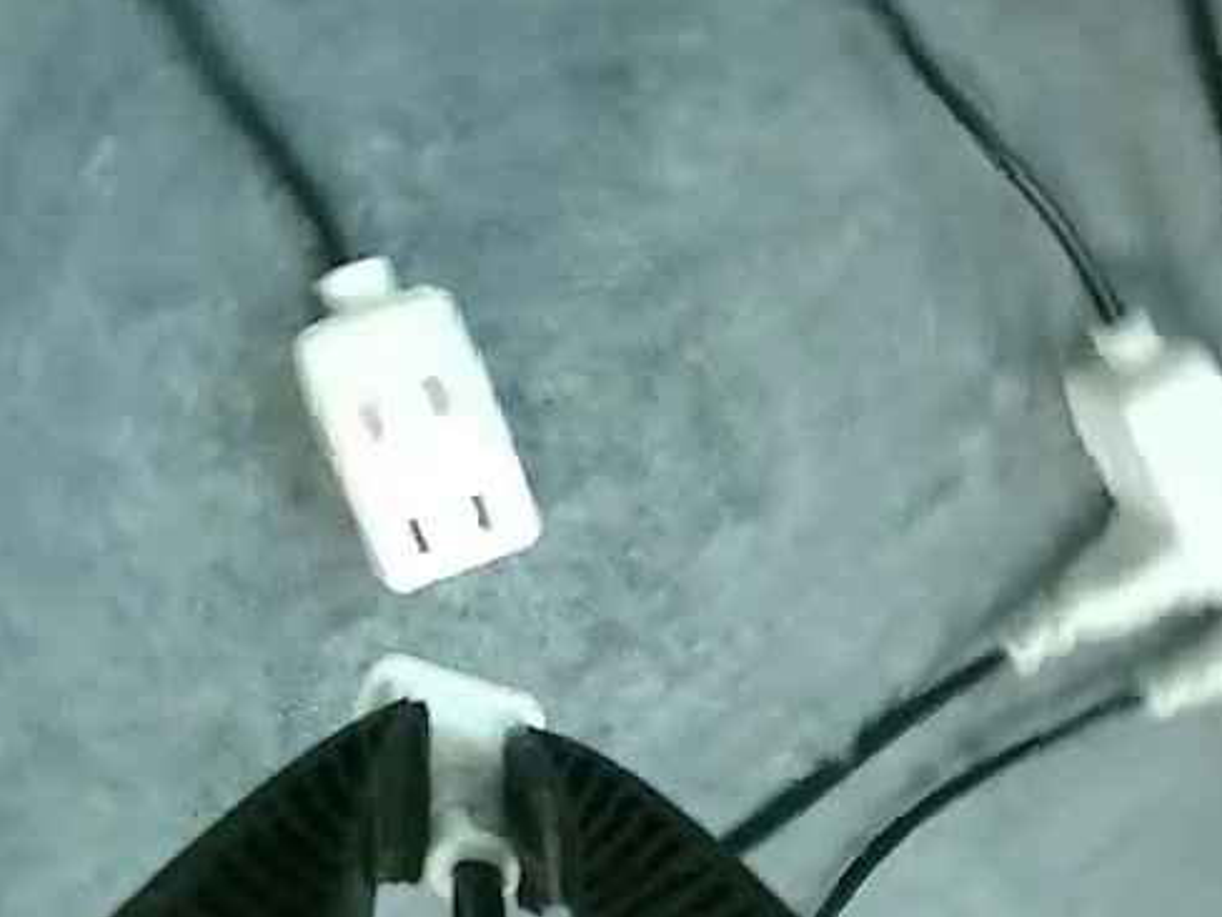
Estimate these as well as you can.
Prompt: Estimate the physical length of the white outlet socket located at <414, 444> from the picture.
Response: Looks like 2 inches.

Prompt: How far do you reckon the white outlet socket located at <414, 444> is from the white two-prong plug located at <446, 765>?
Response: Roughly 3 inches.

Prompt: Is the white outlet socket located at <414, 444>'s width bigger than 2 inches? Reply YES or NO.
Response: NO

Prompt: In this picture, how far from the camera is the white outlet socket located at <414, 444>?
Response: 8 inches or so.

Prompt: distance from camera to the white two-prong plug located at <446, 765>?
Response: Looks like 5 inches.

